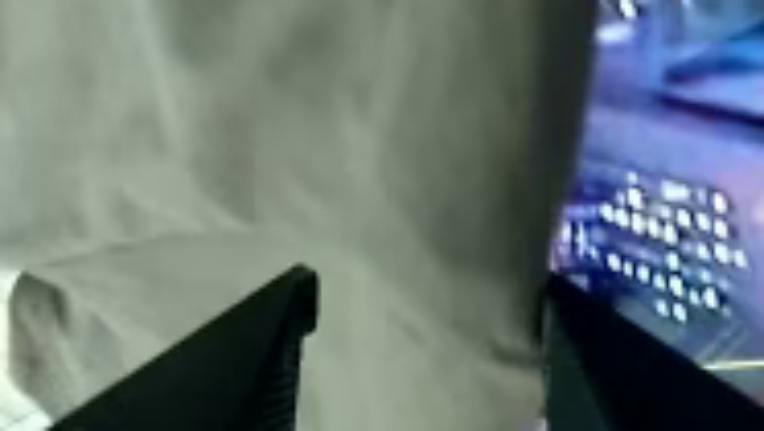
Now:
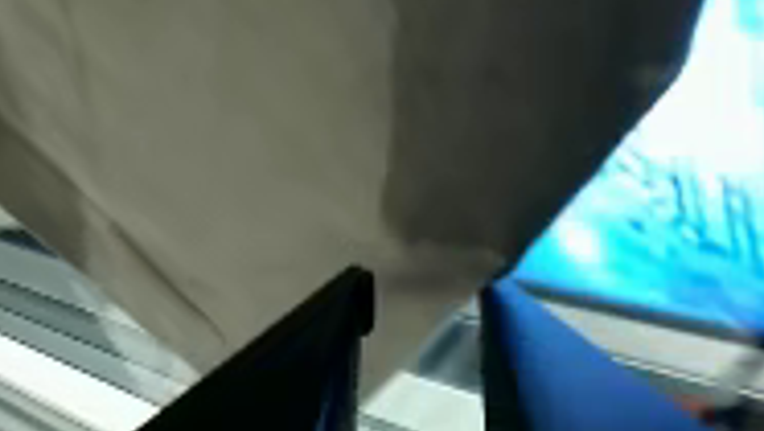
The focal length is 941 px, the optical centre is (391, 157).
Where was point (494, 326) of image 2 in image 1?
on the gripper
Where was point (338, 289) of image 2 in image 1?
on the gripper
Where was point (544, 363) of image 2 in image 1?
on the gripper
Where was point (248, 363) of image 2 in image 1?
on the gripper
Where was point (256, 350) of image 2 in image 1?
on the gripper
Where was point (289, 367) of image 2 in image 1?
on the gripper
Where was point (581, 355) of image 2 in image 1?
on the gripper
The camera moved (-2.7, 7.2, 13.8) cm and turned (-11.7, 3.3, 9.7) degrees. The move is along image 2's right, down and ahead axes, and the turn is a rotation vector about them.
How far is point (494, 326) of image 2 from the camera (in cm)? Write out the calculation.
In image 1: it moves with the camera, so can't triangulate
Depth ≈ 16.7 cm
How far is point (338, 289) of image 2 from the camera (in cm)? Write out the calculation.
In image 1: it moves with the camera, so can't triangulate
Depth ≈ 18.7 cm
